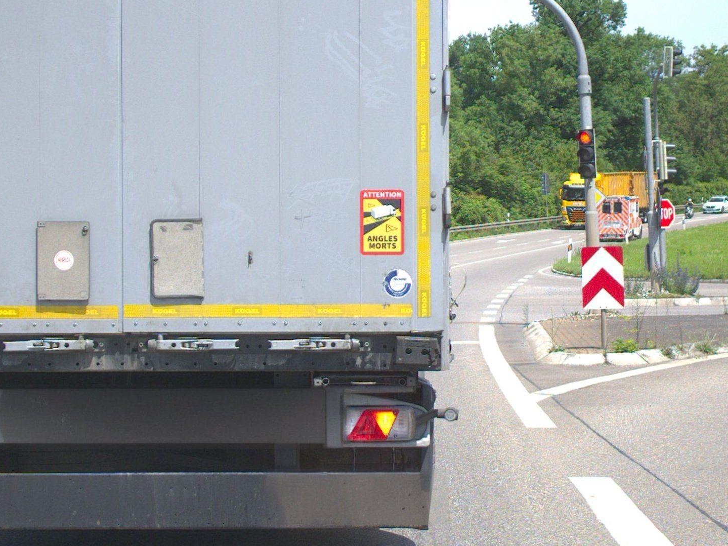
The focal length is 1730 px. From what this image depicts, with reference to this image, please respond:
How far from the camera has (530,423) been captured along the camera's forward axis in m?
14.2

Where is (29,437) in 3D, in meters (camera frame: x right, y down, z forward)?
(-1.32, 0.65, 6.84)

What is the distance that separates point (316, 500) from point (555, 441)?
657 cm

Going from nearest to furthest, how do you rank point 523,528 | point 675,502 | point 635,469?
point 523,528
point 675,502
point 635,469

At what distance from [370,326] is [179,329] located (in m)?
0.73

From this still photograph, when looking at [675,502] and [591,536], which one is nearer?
[591,536]

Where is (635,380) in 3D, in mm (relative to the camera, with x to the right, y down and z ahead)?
(2843, 1123, 18226)

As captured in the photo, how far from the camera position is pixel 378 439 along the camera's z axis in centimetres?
680

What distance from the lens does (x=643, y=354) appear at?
20.4 meters

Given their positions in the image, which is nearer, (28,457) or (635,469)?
(28,457)

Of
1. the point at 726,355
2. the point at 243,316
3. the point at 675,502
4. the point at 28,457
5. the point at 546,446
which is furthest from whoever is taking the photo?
the point at 726,355

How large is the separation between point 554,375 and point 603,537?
10320 mm

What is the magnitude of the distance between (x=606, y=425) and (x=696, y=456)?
2.03 m

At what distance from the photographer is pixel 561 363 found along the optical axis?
2059 cm

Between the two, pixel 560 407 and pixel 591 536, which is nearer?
pixel 591 536

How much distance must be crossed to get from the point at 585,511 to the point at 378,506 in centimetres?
315

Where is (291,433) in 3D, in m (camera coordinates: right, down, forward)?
(-0.29, 0.63, 6.85)

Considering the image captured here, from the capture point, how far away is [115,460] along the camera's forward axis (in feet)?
25.2

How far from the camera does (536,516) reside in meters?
9.57

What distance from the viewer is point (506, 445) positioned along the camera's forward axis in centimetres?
1265

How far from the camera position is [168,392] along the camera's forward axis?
1092cm

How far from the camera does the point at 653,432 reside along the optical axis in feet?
44.7

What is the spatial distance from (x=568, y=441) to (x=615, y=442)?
350mm
